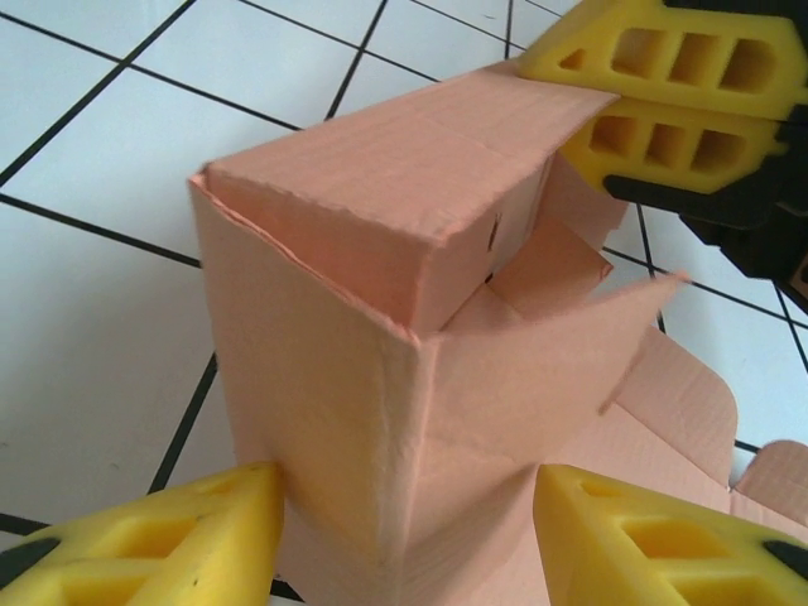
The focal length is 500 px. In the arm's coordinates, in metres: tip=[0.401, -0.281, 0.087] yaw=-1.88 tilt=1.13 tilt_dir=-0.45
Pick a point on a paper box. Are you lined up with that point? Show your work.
Paper box: at (410, 385)
Spot straight below the gripper: (409, 487)
Offset right in the image ~ -0.014 m
Offset up in the image ~ -0.002 m
Image right, in the arm's axes = (cos(yaw), sin(yaw)) = (cos(-1.88), sin(-1.88)) = (-0.304, -0.953)
Image up, in the arm's axes = (-sin(yaw), cos(yaw)) = (0.953, -0.304)
Move = offset right * image right + offset up * image up = -0.014 * (-0.304, -0.953) + (-0.002) * (0.953, -0.304) = (0.002, 0.014) m
Target = tip + move = (0.401, -0.281) + (0.002, 0.014) = (0.403, -0.267) m
Distance to move = sqrt(0.002**2 + 0.014**2) = 0.014 m
Lined up (within 0.02 m)? 0.014 < 0.02, so yes
